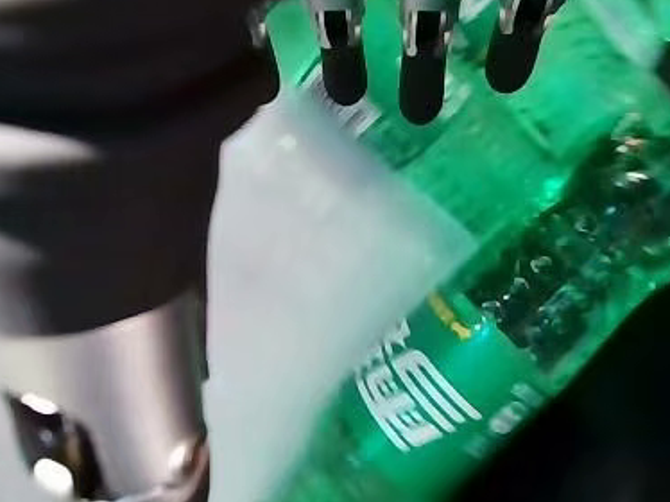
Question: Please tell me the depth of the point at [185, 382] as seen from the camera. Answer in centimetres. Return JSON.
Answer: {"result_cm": 8.9}

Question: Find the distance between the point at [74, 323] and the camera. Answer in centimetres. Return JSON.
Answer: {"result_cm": 7.6}

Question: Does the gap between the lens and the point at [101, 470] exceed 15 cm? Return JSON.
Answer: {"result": false}

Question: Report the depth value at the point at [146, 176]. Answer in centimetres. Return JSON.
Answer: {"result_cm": 6.4}

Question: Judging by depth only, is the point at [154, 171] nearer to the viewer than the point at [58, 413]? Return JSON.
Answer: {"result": true}

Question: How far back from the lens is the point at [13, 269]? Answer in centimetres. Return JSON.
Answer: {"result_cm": 6.8}

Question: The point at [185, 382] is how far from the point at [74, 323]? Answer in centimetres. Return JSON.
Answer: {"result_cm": 2.0}

